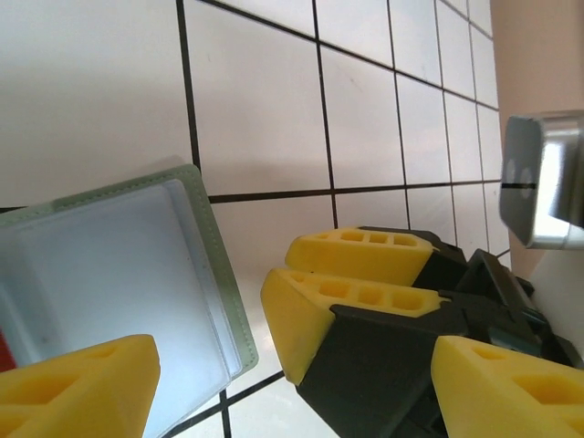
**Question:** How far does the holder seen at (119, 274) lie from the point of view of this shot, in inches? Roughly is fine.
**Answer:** 5 in

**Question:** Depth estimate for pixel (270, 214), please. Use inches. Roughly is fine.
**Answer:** 8 in

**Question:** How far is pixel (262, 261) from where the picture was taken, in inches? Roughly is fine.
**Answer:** 8 in

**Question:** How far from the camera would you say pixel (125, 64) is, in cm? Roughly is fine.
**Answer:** 15 cm

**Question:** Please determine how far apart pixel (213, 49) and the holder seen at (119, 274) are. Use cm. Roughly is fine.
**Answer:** 12 cm

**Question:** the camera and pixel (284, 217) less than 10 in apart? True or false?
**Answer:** True

